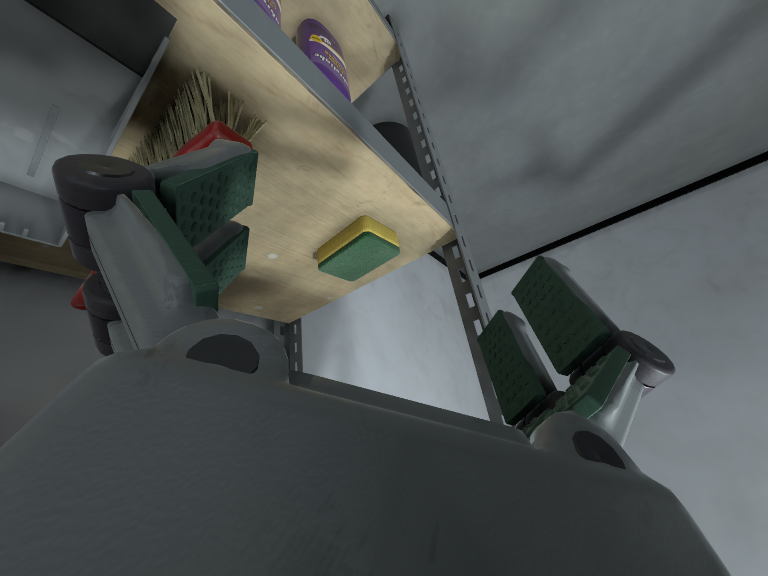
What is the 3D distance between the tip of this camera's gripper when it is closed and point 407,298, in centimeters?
101.9

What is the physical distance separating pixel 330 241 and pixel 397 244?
0.280ft

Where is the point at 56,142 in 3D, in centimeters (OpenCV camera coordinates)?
(-24.7, -11.0, 23.0)

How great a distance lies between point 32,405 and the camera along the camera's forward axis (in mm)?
333

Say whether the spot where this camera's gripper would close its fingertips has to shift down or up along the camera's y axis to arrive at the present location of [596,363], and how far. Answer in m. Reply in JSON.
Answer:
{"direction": "down", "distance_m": 0.032}

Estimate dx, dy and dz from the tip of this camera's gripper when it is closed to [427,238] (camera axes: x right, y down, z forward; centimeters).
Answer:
(5.9, -5.8, 29.7)

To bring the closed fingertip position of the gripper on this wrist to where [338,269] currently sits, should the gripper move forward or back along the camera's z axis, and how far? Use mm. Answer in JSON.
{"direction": "forward", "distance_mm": 273}

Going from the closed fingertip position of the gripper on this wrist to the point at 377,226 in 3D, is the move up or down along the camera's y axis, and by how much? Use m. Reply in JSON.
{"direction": "up", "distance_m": 0.063}

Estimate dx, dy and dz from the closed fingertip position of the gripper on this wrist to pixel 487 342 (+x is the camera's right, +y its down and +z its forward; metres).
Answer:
(0.046, 0.036, 0.011)

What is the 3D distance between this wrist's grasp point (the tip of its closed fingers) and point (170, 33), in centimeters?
20.2

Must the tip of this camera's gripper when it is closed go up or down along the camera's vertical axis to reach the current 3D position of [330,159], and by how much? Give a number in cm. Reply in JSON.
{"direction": "up", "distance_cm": 10.8}

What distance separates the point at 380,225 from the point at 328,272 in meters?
0.09

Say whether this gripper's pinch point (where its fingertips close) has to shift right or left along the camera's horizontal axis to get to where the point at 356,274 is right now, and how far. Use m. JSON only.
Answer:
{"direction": "left", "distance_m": 0.039}

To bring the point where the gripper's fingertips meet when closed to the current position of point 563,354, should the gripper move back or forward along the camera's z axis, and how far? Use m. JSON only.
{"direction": "back", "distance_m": 0.032}

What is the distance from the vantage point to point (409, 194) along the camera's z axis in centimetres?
34.2

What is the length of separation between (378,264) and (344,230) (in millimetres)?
65

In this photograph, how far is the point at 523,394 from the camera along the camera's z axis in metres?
0.11

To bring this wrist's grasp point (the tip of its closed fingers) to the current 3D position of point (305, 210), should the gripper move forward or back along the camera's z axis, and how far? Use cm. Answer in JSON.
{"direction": "forward", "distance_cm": 21.1}

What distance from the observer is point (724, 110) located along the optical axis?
40.20 inches

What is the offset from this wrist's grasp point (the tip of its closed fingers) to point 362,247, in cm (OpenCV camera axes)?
(-2.7, -3.7, 23.6)
